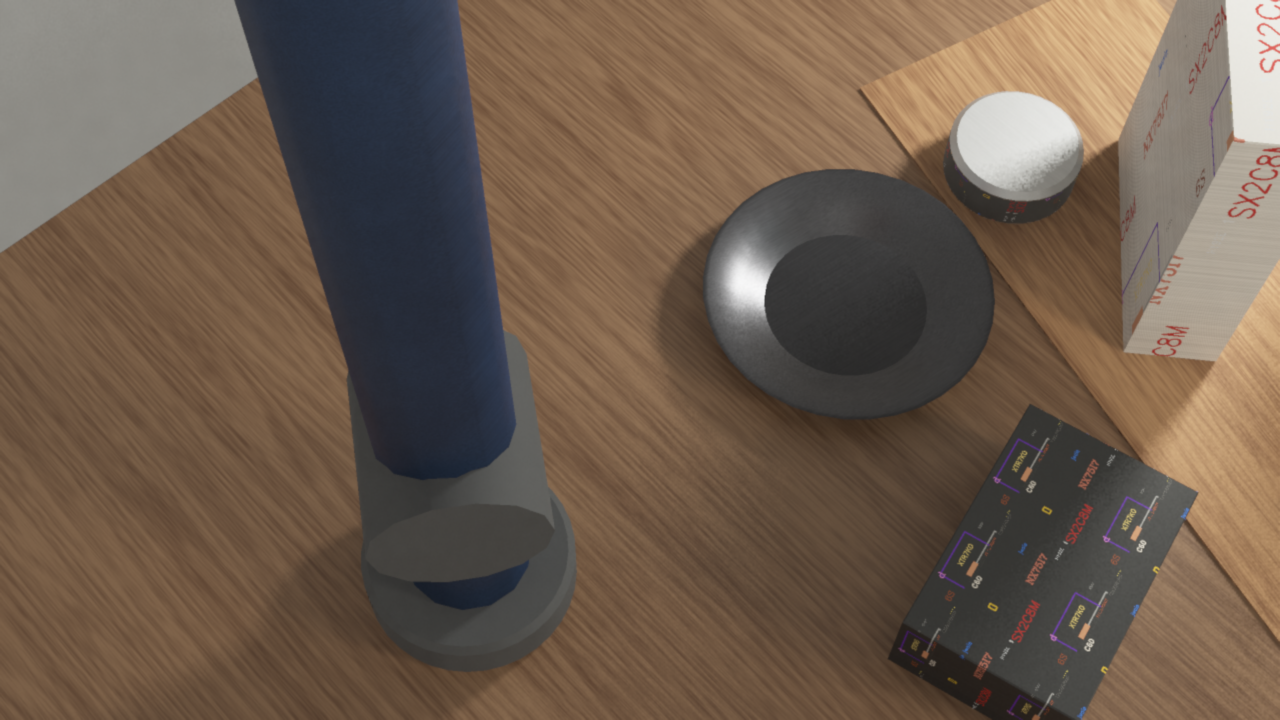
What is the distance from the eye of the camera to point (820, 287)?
110.4cm

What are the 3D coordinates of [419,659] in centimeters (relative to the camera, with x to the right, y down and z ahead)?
(-12.3, 16.7, 98.4)

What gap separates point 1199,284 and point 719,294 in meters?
0.28

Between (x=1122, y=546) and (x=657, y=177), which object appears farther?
(x=657, y=177)

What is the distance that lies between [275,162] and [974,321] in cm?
46.0

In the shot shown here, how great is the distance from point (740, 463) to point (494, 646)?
19.1cm

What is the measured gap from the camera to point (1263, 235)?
960 mm

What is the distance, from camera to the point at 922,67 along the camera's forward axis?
1.19 meters

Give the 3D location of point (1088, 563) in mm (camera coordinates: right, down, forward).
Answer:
(243, 110, 956)

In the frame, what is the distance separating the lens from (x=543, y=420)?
41.82 inches

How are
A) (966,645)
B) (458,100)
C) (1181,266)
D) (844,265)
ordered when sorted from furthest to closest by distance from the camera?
(844,265) > (1181,266) > (966,645) > (458,100)

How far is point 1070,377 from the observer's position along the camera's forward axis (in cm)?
108.0

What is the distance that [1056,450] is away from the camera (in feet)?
3.24

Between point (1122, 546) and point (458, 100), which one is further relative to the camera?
point (1122, 546)

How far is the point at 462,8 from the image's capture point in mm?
1213

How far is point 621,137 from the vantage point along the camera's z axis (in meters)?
1.16

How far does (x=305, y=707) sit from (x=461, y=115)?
475 millimetres
